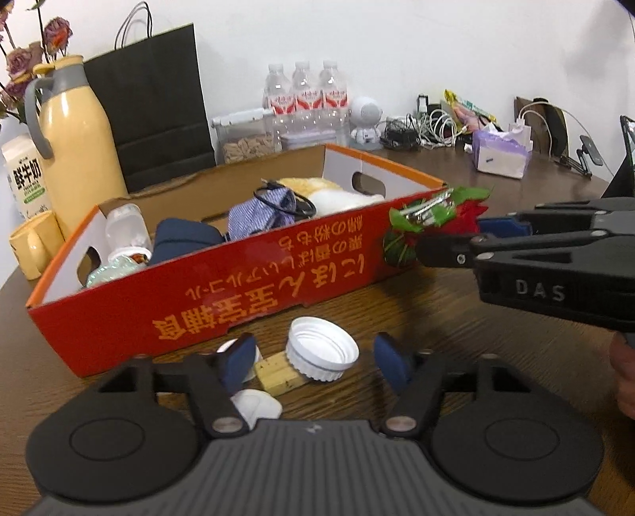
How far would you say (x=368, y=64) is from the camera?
0.616 meters

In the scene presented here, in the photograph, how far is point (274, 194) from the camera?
0.694 ft

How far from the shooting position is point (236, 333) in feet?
0.658

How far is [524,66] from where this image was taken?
0.743 m

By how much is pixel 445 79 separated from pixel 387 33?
23.2 cm

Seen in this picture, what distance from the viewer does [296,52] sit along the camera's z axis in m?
0.551

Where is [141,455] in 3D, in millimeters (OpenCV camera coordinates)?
(-35, 38, 43)

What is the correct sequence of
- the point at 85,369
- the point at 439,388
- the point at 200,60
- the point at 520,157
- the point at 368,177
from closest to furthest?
the point at 439,388
the point at 85,369
the point at 368,177
the point at 520,157
the point at 200,60

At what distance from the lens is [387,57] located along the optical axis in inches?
24.36

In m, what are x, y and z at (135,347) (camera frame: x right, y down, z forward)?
(-0.122, 0.055, 0.168)

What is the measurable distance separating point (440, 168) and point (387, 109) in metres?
0.307

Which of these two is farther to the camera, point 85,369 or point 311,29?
point 311,29

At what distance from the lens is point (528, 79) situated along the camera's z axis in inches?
30.68

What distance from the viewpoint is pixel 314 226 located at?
180 mm

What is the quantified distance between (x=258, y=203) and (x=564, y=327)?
0.260 m

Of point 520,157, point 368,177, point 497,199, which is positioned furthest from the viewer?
point 520,157

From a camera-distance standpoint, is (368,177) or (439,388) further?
(368,177)

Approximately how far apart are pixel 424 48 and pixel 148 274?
872mm

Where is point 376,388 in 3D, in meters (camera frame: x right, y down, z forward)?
(0.034, 0.069, 0.155)

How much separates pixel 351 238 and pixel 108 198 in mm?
399

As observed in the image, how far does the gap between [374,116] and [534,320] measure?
601 mm

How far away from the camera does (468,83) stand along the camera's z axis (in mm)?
722
